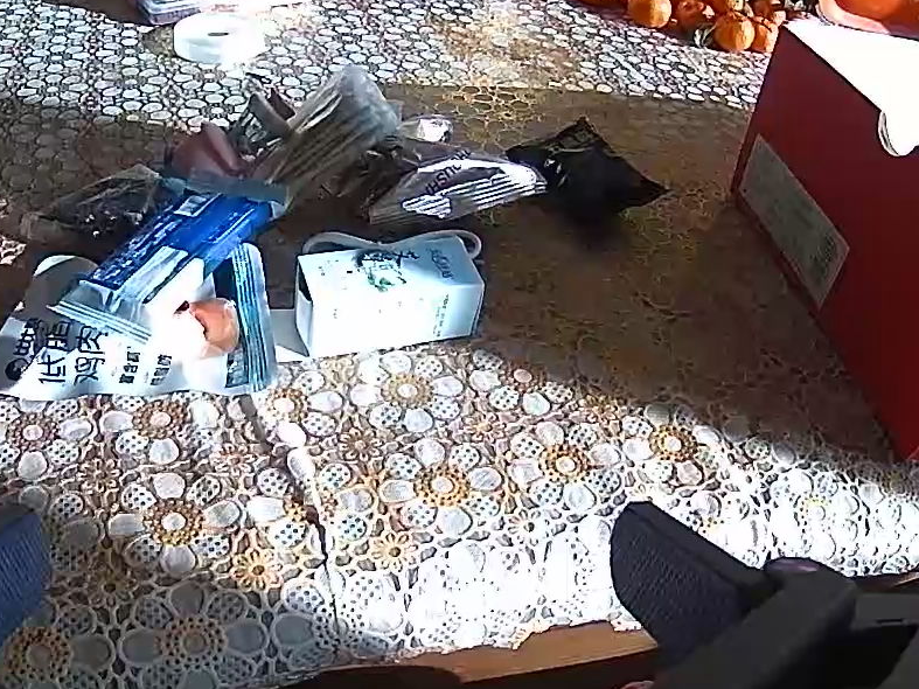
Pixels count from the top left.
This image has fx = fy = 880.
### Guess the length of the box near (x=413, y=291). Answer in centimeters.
7 cm

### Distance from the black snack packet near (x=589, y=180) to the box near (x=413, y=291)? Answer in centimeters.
14 cm

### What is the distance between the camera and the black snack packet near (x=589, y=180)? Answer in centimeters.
42 cm

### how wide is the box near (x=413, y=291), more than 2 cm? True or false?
True

